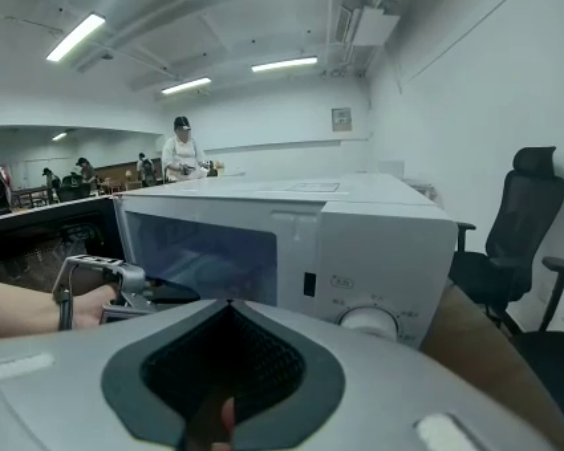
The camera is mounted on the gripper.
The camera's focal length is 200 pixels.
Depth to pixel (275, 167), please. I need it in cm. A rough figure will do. approximately 497 centimeters
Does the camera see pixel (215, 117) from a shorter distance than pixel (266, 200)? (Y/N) N
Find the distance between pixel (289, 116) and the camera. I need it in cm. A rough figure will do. approximately 448 centimeters
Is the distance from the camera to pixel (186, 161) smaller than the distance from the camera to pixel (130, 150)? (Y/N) Y
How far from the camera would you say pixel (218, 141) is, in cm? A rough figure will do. approximately 488 centimeters
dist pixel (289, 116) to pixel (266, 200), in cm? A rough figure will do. approximately 503 centimeters
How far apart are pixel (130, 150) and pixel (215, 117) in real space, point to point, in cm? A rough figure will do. approximately 286 centimeters
